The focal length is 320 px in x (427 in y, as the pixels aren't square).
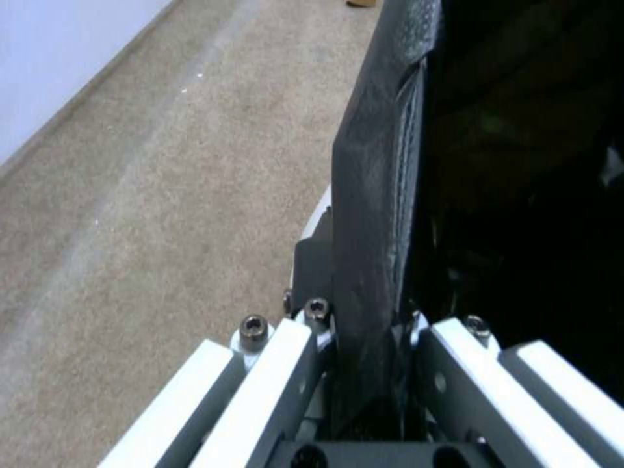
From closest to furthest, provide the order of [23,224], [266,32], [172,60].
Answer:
[23,224] < [172,60] < [266,32]

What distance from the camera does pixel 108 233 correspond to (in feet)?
1.40

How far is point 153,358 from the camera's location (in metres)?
0.34

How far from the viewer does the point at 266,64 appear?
70.6 centimetres

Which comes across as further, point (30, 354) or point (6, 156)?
point (6, 156)

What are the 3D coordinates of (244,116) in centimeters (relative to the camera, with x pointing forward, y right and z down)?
(59.3, -12.7, -16.7)

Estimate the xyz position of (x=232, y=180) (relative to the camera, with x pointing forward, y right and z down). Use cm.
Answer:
(49.9, -12.5, -6.5)

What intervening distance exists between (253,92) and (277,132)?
0.12 metres

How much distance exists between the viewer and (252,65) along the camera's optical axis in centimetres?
69.7

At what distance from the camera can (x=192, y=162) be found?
1.684ft

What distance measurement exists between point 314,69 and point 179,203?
0.40m

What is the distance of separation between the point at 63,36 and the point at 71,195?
0.23 m

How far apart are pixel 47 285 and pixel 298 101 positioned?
0.46m

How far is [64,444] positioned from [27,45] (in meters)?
0.44

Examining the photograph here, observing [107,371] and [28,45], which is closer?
[107,371]

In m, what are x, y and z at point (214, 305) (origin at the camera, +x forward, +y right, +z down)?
(0.383, -0.117, 0.063)

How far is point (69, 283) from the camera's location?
1.250 feet

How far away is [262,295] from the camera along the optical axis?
39.5cm

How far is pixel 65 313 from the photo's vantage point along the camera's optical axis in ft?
1.18

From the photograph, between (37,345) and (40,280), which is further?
(40,280)

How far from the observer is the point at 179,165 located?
1.663 feet

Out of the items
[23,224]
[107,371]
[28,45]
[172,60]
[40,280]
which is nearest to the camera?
[107,371]

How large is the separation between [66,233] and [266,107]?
0.36 meters
